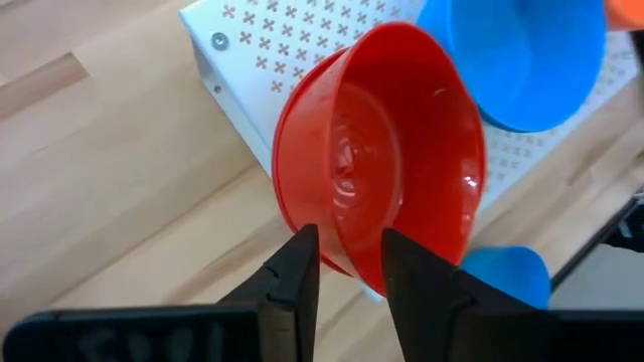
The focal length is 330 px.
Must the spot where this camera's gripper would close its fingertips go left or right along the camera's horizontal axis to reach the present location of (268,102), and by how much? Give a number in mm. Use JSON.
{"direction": "left", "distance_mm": 43}

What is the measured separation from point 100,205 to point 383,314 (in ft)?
1.030

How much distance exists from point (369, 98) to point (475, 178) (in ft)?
0.241

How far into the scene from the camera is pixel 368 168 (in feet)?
0.619

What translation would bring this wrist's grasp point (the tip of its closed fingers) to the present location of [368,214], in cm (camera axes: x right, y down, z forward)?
(1.5, -0.1, 7.9)

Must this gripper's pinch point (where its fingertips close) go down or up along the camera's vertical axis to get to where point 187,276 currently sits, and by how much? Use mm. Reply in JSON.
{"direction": "down", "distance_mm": 69}

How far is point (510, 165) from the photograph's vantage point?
0.253 meters

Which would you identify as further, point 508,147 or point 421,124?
point 508,147

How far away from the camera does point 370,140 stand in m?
0.189

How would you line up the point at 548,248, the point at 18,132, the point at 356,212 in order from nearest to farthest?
the point at 356,212 → the point at 18,132 → the point at 548,248

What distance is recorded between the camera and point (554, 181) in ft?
1.492

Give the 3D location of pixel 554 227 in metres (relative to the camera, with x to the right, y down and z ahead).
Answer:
(0.329, 0.062, 0.462)

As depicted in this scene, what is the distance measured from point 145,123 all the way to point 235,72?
15.3 cm

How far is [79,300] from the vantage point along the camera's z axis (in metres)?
0.283

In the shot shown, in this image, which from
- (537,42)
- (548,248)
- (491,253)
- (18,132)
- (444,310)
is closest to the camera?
(444,310)

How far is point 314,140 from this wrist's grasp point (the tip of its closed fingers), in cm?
3.9

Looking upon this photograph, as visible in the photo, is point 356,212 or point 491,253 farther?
point 491,253

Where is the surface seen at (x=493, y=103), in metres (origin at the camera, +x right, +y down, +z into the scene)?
(0.119, -0.057, 0.228)

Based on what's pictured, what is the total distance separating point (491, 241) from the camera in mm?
426

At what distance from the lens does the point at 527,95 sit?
23.0cm

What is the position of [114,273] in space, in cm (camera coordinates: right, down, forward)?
(-18.9, 8.0, 29.0)

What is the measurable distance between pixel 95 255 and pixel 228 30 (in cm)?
23.5

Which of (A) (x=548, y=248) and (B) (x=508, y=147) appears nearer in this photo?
(B) (x=508, y=147)

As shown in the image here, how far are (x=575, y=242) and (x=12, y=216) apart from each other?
0.665 meters

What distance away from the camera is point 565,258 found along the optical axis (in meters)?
0.474

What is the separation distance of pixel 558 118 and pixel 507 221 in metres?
0.268

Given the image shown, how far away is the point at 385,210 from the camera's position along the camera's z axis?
0.195 metres
